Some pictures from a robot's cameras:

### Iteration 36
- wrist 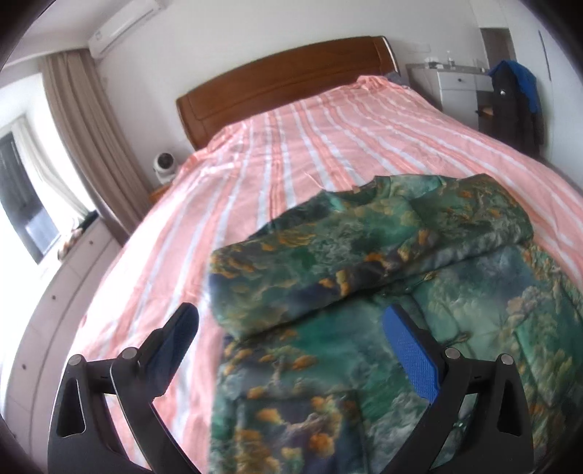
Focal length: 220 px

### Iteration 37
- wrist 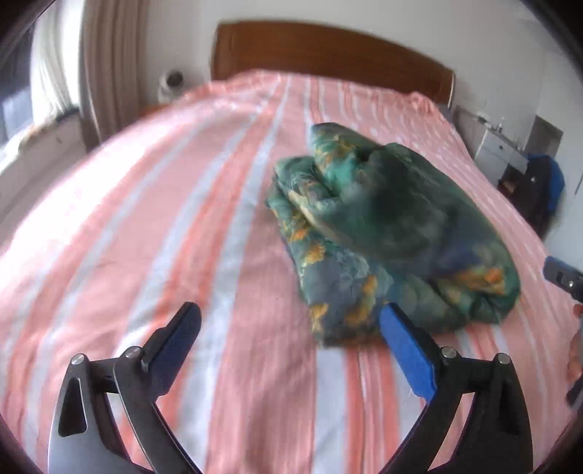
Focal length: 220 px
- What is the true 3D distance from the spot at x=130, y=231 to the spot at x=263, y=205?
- 199 millimeters
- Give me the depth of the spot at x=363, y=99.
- 1265 millimeters
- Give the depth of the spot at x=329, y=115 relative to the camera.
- 926 millimeters
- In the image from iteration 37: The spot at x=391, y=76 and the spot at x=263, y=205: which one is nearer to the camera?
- the spot at x=263, y=205
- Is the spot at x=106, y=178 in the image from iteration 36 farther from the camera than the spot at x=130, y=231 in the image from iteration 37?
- yep
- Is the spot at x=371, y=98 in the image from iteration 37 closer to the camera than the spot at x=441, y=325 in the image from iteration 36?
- nope
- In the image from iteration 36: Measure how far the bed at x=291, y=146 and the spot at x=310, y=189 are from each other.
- 570 millimeters
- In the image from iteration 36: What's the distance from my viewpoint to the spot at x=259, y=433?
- 185 millimeters
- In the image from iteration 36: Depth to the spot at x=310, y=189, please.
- 662 millimeters
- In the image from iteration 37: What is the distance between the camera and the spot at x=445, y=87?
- 1346 millimeters
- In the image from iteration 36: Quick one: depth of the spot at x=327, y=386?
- 218 millimeters
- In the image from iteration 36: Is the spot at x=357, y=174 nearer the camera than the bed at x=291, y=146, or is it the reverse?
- the spot at x=357, y=174
